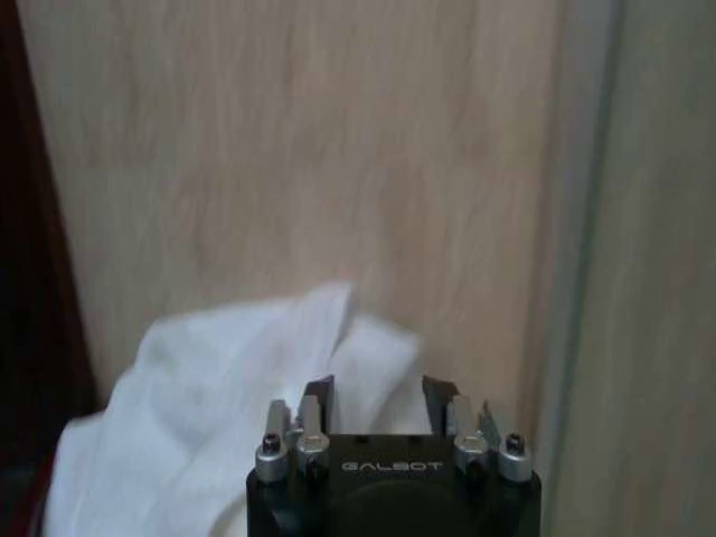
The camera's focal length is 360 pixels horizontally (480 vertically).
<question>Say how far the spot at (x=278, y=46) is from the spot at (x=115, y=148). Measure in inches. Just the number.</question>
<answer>7.5</answer>
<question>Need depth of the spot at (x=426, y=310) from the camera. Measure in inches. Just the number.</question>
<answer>16.2</answer>
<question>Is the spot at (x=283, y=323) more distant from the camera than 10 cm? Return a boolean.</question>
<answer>True</answer>
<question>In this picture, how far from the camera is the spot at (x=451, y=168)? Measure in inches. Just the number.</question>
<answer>14.8</answer>
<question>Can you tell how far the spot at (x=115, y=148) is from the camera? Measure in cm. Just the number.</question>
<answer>37.6</answer>
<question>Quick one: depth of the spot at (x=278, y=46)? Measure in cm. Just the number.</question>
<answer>35.2</answer>
